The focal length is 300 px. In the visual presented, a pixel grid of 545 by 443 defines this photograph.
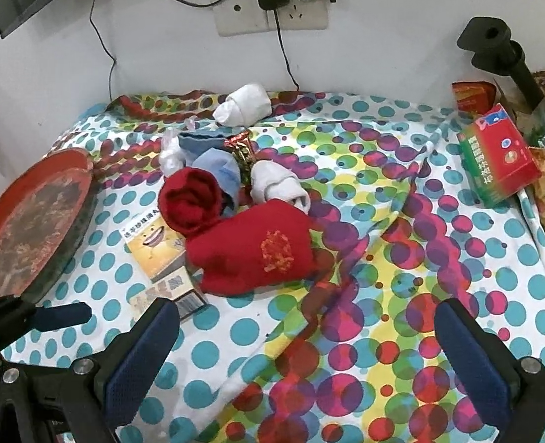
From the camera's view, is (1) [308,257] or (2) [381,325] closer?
(2) [381,325]

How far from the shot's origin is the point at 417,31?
0.313 m

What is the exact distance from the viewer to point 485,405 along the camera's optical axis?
0.059 metres

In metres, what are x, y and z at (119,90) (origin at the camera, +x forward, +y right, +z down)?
(0.546, -0.335, -0.272)

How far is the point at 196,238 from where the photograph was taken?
0.805 ft

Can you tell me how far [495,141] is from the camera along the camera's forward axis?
9.79 inches

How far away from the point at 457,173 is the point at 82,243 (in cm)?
46.4

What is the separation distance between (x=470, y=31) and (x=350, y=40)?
0.168 m

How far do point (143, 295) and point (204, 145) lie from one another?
17.4 centimetres

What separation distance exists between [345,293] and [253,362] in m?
0.094

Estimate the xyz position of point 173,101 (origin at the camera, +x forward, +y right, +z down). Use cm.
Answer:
(51.6, -19.0, -22.1)

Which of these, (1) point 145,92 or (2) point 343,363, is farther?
(1) point 145,92

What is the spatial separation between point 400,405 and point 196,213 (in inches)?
8.53

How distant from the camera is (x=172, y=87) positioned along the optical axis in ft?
1.676

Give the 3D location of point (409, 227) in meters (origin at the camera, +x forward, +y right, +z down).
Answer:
(0.266, 0.129, 0.006)

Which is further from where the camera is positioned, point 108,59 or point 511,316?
point 108,59

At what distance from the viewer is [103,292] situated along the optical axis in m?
0.284

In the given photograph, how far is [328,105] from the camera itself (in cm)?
41.3

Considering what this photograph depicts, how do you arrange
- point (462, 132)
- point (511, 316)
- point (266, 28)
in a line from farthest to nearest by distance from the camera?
point (266, 28) → point (462, 132) → point (511, 316)

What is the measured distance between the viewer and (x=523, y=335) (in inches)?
6.75

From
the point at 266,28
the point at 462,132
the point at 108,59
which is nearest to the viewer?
the point at 462,132

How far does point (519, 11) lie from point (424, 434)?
479 mm

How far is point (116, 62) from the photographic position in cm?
49.2
